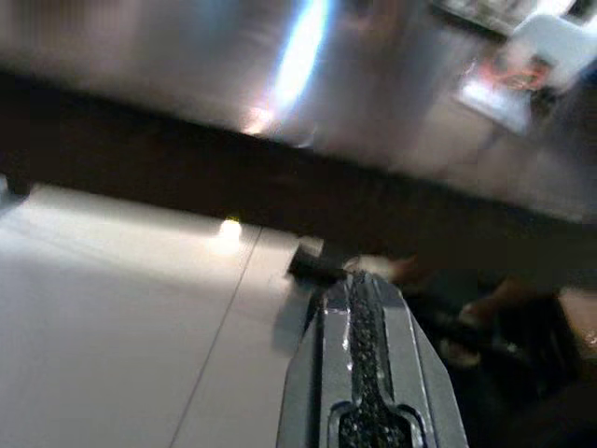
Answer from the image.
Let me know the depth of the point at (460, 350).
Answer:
approx. 0.893 m
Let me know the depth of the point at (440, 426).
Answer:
approx. 0.065 m
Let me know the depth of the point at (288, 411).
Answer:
approx. 0.070 m
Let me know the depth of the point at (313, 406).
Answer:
approx. 0.067 m
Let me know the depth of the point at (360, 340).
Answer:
approx. 0.078 m
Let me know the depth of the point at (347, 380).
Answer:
approx. 0.069 m
